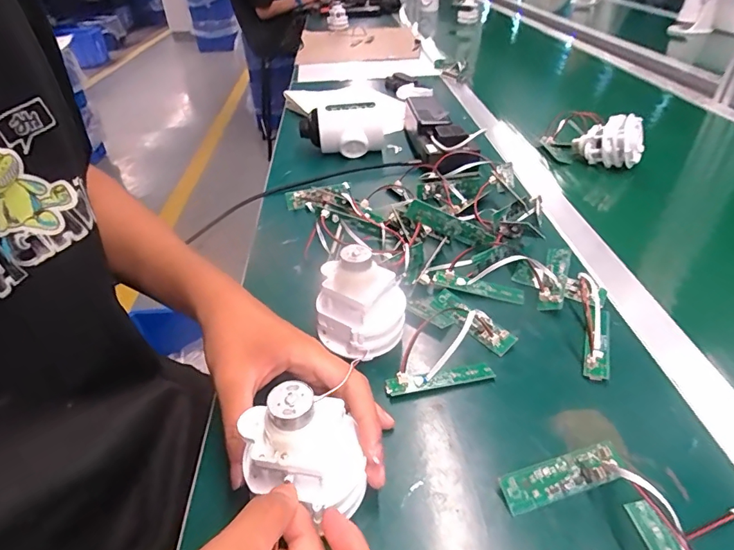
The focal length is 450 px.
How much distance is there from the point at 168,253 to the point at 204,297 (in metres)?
0.054

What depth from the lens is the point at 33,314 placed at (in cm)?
24.9

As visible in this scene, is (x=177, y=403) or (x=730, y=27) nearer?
(x=177, y=403)

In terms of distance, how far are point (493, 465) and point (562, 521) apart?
47 mm

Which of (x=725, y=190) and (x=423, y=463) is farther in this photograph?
(x=725, y=190)

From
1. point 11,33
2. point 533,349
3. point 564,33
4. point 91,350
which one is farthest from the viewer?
point 564,33

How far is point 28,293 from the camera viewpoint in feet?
0.807

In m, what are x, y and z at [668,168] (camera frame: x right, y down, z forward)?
(0.673, -0.237, 1.006)

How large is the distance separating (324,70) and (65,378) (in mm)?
1068

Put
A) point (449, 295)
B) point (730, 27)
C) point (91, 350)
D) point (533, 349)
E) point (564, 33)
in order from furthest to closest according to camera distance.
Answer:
point (564, 33)
point (730, 27)
point (449, 295)
point (533, 349)
point (91, 350)

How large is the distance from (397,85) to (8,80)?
82.3 centimetres

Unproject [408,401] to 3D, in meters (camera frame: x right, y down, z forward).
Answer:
(0.030, 0.093, 0.329)

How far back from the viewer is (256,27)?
2.173 meters

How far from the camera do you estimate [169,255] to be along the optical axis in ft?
1.137

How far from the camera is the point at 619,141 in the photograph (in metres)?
0.600

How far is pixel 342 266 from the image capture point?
0.347 m

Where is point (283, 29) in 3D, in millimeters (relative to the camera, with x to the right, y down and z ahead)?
(-412, -1217, 2232)

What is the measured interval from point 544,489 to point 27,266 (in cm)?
32.4

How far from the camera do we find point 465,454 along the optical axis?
0.979 feet

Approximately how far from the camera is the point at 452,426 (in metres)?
0.314

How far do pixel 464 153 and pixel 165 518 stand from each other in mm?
522

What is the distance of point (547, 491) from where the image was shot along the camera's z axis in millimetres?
275
